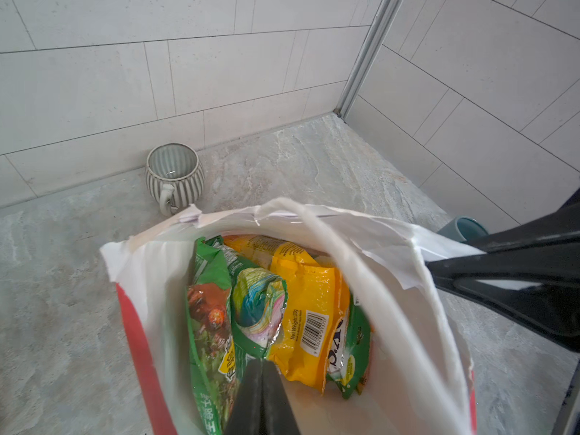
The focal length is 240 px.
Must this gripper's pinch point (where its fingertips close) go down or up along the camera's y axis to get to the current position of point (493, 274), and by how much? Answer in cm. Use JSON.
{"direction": "up", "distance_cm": 2.8}

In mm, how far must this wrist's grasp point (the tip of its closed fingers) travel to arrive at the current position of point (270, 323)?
128

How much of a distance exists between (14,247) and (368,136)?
0.850 meters

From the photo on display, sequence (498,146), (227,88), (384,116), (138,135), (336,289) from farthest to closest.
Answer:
(384,116) > (498,146) > (227,88) > (138,135) > (336,289)

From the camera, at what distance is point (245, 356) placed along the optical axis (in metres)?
0.211

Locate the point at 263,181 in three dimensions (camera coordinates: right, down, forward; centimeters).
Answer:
(-6.3, -7.1, 53.3)

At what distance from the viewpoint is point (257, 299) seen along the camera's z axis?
214 millimetres

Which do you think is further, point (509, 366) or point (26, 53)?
point (509, 366)

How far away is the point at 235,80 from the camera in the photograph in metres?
0.512

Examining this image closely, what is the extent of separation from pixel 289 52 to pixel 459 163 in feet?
1.539

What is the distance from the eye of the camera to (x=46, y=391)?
0.781 ft

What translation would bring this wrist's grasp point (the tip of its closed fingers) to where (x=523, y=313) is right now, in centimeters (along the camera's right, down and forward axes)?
(13.1, -1.0, 4.9)

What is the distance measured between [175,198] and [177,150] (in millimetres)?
94

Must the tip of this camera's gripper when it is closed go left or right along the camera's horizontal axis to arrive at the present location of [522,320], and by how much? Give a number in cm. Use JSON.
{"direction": "right", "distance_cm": 13.4}

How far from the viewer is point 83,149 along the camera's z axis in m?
0.391

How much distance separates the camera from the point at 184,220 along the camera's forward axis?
0.142 m

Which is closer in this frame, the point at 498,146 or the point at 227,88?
the point at 227,88

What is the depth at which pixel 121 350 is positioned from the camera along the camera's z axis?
284 mm

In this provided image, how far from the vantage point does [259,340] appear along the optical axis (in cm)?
21.0

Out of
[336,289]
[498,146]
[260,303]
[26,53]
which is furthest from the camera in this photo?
[498,146]

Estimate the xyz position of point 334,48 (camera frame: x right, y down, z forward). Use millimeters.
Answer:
(101, -385, 640)

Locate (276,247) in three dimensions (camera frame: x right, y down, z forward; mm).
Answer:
(-17, 31, 259)

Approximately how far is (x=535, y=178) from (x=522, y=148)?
2.49 inches

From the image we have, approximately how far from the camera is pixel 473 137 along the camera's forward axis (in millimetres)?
617

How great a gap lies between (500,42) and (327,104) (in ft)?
1.216

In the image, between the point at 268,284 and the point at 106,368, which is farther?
the point at 106,368

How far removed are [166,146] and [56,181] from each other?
0.704ft
